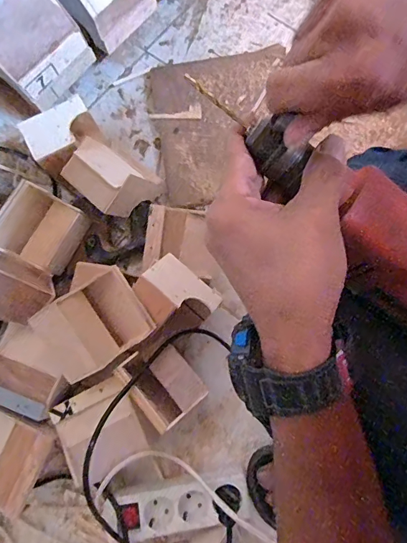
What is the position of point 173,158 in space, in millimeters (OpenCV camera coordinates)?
(-48, -197, 680)

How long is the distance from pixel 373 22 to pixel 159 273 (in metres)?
0.421

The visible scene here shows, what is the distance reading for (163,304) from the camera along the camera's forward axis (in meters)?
0.526

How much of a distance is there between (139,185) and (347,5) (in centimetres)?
47.2

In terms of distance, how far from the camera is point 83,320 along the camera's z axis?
20.36 inches

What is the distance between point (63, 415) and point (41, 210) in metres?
0.276

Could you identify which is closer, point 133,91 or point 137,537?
point 137,537

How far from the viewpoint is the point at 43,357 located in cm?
54.6

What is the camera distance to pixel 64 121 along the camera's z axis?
1.976 feet

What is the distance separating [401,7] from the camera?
15.2 centimetres

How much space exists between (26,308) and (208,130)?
39.9 cm

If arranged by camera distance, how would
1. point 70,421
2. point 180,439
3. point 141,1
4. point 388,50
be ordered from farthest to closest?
point 141,1 → point 180,439 → point 70,421 → point 388,50

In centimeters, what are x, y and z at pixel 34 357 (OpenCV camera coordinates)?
(-21.4, 10.6, 55.1)

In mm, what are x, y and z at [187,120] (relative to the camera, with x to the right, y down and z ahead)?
(-25, -269, 690)

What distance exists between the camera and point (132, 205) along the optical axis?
1.994 ft

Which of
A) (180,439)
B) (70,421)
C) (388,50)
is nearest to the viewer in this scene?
(388,50)

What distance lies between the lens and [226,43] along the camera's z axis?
748 mm

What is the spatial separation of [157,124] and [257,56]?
0.762 ft

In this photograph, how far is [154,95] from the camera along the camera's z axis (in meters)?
0.723

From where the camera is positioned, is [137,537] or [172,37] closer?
[137,537]

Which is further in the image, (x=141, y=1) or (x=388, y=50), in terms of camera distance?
(x=141, y=1)

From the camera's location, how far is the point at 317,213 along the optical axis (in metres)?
0.203

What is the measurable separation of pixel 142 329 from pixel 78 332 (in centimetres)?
7.7
